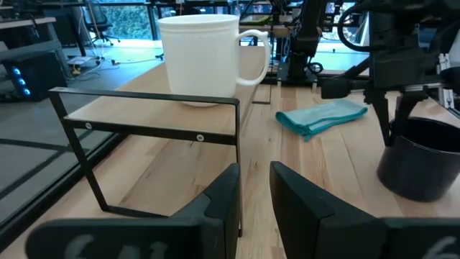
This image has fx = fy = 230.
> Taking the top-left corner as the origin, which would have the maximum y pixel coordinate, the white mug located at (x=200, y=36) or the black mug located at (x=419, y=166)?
the black mug
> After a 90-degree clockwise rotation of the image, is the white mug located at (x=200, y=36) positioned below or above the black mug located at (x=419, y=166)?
above
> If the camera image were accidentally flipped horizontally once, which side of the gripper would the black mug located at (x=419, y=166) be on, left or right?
left
